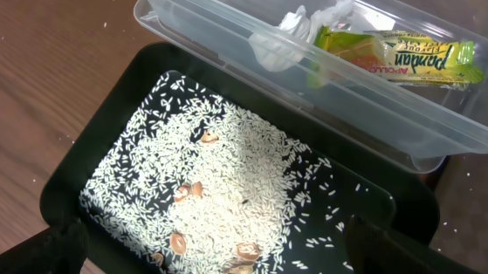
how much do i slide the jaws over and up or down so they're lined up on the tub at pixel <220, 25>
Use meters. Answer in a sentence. Lining up the fingers on the tub at pixel <220, 25> means moving them 0.006 m right and 0.049 m up.
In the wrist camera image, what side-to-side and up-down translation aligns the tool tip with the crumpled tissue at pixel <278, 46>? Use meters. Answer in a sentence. Pointing the fingers straight at the crumpled tissue at pixel <278, 46> calls for a shift of 0.045 m right and 0.039 m up.
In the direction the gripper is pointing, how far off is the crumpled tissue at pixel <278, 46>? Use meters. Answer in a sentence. Ignoring sideways offset, the crumpled tissue at pixel <278, 46> is ahead of the fingertips along the gripper's axis by 0.126 m.
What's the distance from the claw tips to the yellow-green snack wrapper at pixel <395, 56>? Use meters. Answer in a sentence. From the end effector fingertips to the yellow-green snack wrapper at pixel <395, 56> it is 0.245 m.
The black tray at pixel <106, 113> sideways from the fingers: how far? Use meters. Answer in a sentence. To line the gripper up with the black tray at pixel <106, 113>, it needs to move 0.096 m left.
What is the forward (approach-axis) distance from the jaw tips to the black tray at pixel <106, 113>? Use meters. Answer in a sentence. In the pointing direction, the distance still to close between the jaws and the black tray at pixel <106, 113> is 0.167 m.
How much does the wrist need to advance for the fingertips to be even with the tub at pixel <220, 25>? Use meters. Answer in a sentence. The gripper's remaining advance to be level with the tub at pixel <220, 25> is 0.161 m.
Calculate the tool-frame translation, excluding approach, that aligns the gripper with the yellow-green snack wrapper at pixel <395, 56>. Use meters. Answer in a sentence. The sideways and vertical offset from the gripper's axis to the yellow-green snack wrapper at pixel <395, 56> is 0.161 m right and 0.022 m up.
